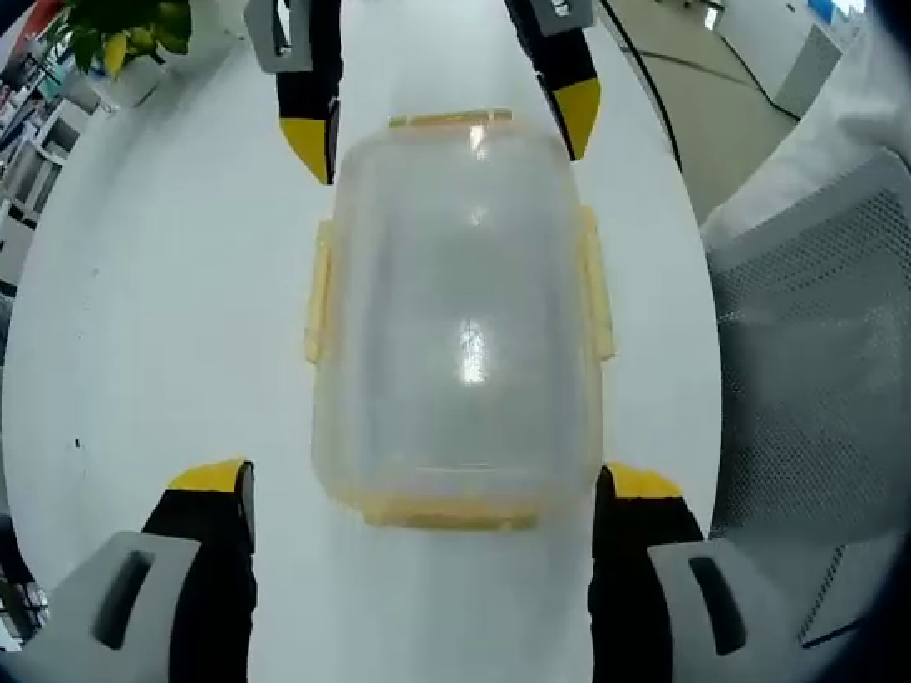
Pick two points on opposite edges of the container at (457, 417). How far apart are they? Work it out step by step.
Physical size ≈ 15.8 cm
Edges: (323, 322), (587, 322)
Size in pixels = 587 − 323 = 264 px
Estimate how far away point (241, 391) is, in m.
0.210
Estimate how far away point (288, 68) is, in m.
0.100
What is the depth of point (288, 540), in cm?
17.5
